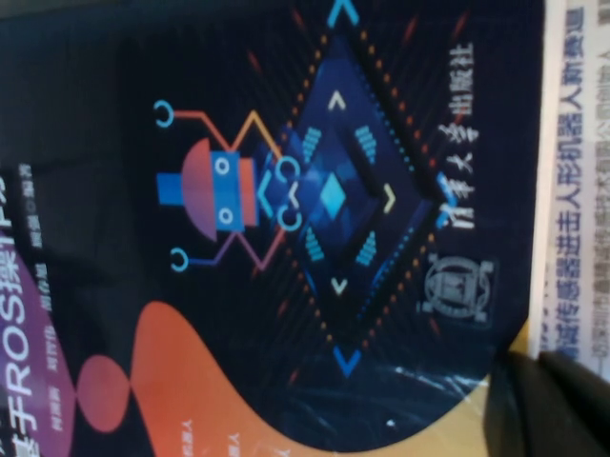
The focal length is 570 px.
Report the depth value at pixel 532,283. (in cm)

11 cm.

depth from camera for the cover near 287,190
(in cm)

13 cm.

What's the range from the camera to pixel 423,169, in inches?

5 in.

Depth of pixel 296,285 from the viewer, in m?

0.13 m.

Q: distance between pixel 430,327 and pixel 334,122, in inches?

2 in.

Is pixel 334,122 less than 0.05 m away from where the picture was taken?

Nope.

